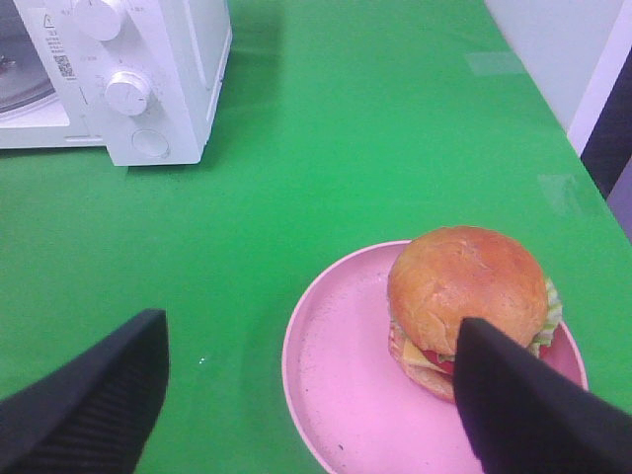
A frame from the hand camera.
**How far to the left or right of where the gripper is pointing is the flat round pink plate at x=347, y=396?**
1.0in right

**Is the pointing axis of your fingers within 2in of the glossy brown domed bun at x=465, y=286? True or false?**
false

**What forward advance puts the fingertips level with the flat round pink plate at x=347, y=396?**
approx. 7.3in

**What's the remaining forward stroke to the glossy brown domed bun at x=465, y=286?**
approx. 6.5in

